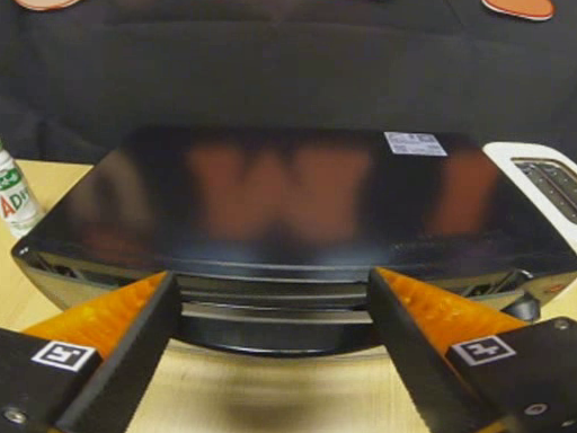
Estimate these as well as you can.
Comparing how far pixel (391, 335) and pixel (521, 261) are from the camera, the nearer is pixel (391, 335).
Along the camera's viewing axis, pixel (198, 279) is 0.193 m out.
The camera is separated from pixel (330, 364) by 0.327 m.
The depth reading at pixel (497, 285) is 0.206 m.
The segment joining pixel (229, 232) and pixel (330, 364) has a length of 0.197 m.
